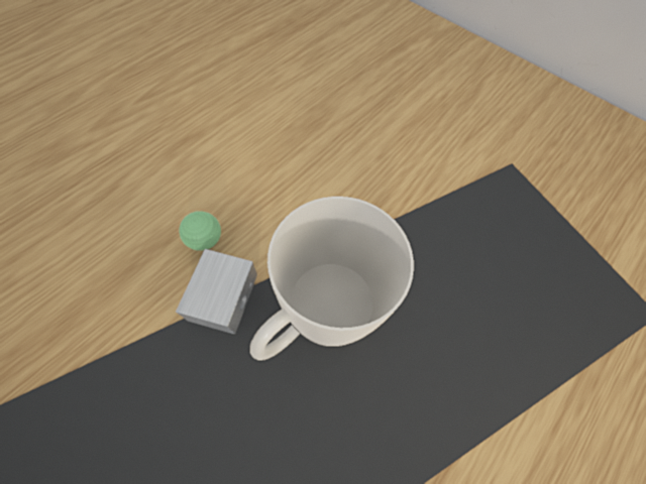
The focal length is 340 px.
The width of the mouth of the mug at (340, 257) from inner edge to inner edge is 4 in.
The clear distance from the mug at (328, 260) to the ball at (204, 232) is 3 in.
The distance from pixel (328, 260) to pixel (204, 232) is 5 in.
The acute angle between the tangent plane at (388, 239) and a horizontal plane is 88°.
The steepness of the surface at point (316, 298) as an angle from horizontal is 0°.
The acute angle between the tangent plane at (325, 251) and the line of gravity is 7°.
